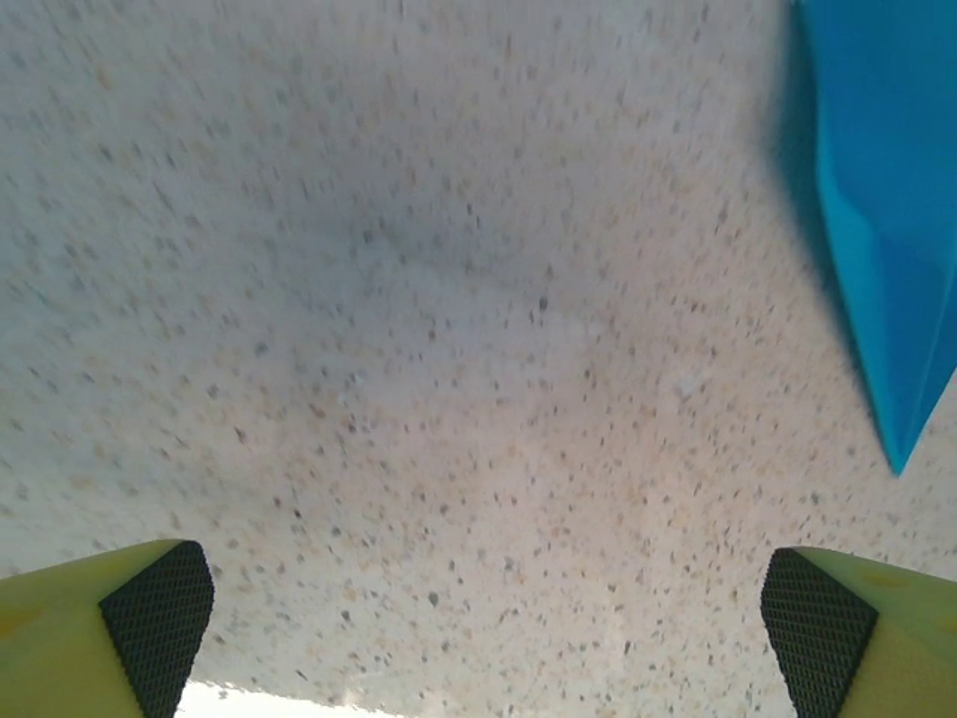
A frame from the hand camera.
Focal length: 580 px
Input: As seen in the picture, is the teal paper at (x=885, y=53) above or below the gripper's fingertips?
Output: The teal paper at (x=885, y=53) appears above the gripper's fingertips in the picture.
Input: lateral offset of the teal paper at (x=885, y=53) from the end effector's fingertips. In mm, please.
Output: Compared with the fingertips, the teal paper at (x=885, y=53) sits off to the side by 152 millimetres to the right.
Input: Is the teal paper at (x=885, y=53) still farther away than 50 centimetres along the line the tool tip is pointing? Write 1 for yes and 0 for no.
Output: 0
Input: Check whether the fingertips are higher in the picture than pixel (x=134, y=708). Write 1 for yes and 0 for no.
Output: 1.
